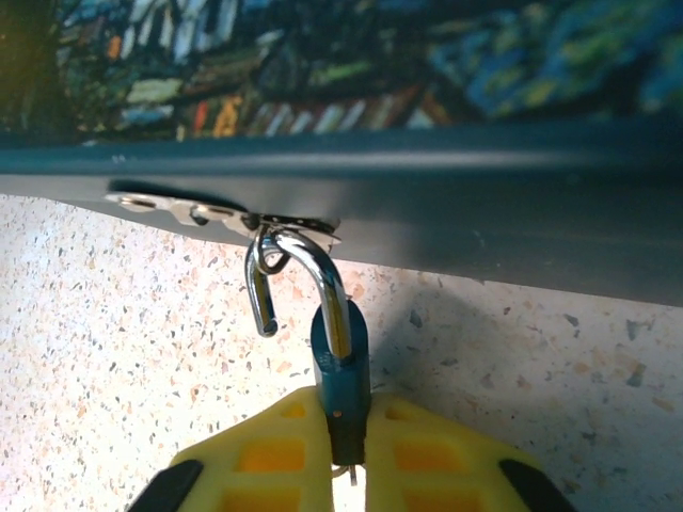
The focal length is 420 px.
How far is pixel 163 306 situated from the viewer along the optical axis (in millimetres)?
150

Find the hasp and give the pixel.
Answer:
[188,206]

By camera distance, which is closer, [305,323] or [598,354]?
[598,354]

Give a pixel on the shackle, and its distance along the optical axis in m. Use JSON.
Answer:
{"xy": [327, 281], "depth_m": 0.068}

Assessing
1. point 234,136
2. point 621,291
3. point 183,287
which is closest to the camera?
point 234,136

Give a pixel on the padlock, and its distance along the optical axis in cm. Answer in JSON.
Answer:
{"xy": [339, 357], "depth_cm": 7.6}

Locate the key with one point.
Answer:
(343, 472)

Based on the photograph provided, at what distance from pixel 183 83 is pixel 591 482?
9.4 cm

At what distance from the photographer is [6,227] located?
0.23m

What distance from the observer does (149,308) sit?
0.15 m

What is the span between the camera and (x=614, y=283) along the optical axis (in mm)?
66

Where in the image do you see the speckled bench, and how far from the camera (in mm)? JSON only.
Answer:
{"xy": [116, 364], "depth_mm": 158}

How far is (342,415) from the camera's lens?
0.08 metres

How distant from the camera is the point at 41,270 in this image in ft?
0.66

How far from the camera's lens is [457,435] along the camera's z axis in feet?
0.23

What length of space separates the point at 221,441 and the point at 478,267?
0.06 m

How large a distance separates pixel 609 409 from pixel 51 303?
0.22m

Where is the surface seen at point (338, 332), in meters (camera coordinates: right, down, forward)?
(-0.001, 0.013, 0.073)

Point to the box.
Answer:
(449,204)

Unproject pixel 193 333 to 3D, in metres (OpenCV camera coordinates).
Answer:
(-0.050, 0.024, 0.140)

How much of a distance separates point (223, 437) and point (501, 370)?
5.8 centimetres

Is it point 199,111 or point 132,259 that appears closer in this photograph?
point 199,111

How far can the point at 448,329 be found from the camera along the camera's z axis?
0.10 meters
